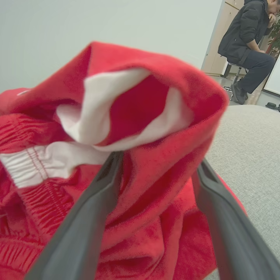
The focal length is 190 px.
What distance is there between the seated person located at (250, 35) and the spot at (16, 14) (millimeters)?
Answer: Around 2069 mm, point to point.
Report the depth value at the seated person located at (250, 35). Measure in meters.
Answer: 1.819 m, roughly.
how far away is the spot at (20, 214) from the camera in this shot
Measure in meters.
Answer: 0.127 m, roughly.
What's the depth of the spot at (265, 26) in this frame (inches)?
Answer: It's roughly 74.8 in from the lens.
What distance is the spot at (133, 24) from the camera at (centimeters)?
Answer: I'd estimate 69.2 cm.
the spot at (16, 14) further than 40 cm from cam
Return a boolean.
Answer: True
